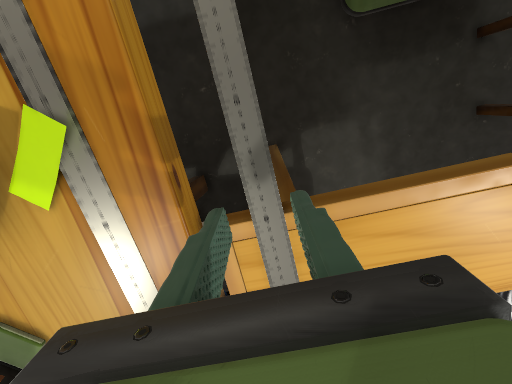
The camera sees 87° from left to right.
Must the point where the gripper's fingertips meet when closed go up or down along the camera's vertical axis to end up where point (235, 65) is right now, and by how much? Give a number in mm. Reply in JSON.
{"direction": "up", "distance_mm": 109}

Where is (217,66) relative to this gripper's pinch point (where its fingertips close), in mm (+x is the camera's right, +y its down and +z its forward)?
(-31, -108, 13)

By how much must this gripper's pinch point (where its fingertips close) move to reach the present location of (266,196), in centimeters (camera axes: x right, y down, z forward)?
(0.6, -1.2, 4.2)

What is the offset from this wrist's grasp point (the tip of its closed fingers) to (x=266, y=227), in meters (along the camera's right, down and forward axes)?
(0.006, 0.015, 0.051)

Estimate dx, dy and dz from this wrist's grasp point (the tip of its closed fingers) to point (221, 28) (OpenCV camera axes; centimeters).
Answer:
(-2.7, -13.2, 0.6)

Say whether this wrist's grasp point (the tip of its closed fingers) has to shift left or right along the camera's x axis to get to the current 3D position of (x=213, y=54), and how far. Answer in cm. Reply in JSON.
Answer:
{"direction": "left", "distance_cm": 3.4}

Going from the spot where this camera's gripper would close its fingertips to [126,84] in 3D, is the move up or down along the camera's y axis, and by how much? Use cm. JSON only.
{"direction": "up", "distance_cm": 9.1}

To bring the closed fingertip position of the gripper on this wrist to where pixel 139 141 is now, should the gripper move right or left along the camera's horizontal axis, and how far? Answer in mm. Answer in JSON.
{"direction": "left", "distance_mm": 90}

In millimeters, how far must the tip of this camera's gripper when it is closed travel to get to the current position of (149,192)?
93

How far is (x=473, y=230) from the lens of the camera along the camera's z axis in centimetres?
23.5

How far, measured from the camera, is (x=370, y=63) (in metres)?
0.884

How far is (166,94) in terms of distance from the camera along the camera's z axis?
0.923 meters

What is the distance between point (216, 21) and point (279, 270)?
207mm

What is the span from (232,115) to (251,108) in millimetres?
16

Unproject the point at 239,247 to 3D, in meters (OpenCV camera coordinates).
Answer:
(-0.015, 0.050, 0.243)

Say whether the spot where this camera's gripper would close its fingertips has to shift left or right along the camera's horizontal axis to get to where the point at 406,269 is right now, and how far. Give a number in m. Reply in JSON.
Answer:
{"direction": "right", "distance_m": 0.035}

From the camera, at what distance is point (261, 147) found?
8.47 inches

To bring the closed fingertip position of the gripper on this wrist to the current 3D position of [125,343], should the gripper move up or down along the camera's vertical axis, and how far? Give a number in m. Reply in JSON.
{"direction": "down", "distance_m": 0.021}

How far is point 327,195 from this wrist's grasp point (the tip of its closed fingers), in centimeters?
9.0

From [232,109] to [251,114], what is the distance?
0.015 meters
